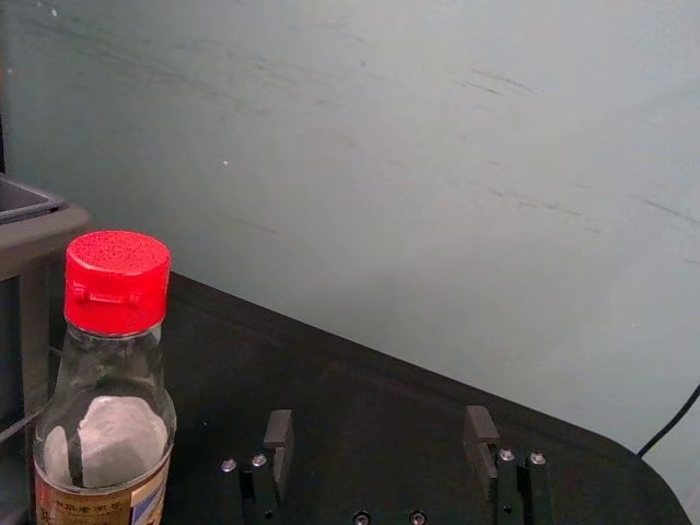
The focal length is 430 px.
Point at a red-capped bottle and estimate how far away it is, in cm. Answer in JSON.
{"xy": [105, 429], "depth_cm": 15.0}
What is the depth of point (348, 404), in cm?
35.2
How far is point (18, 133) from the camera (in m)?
0.769
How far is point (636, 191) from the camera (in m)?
0.591
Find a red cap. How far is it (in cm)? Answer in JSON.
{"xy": [117, 270], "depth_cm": 12.1}
